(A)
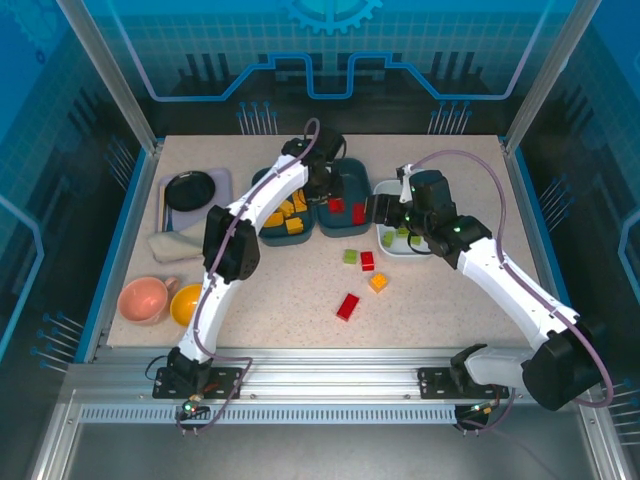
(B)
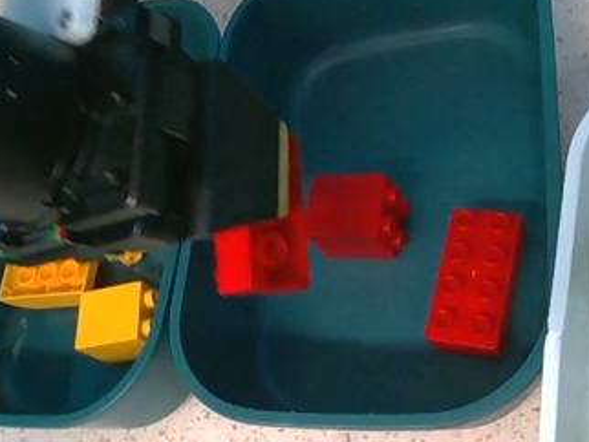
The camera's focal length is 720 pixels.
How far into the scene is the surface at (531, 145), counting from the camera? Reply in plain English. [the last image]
Depth: 0.350 meters.
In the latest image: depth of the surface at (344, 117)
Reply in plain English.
0.405 meters, roughly.
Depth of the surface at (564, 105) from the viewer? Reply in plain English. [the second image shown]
It's roughly 0.357 meters from the lens.
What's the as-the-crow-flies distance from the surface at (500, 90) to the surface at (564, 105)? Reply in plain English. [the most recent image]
Roughly 0.033 meters.
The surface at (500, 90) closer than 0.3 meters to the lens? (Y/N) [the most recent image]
N.
